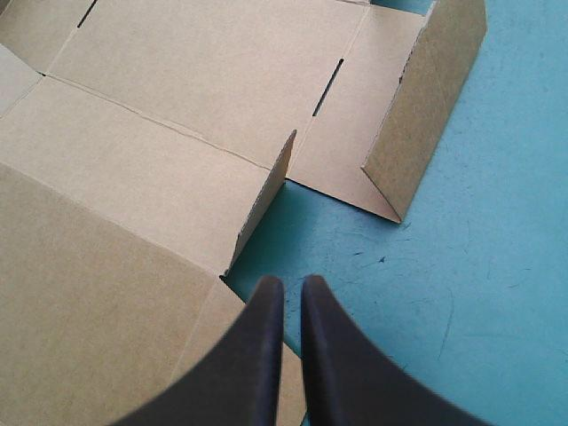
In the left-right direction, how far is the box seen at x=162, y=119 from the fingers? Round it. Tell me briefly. Close to 11 cm to the left.
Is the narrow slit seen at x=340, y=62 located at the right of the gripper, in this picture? yes
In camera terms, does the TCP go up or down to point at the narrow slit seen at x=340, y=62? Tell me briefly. Up, as the camera sees it.
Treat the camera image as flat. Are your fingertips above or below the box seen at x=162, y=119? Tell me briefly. The fingertips appear below the box seen at x=162, y=119 in the camera image.
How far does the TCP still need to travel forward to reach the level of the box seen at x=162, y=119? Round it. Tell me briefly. Estimated 30 cm.
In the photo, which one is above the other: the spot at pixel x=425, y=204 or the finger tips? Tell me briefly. In the photo, the spot at pixel x=425, y=204 is above the finger tips.
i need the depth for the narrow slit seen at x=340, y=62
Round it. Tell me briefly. Somewhere near 40 cm.
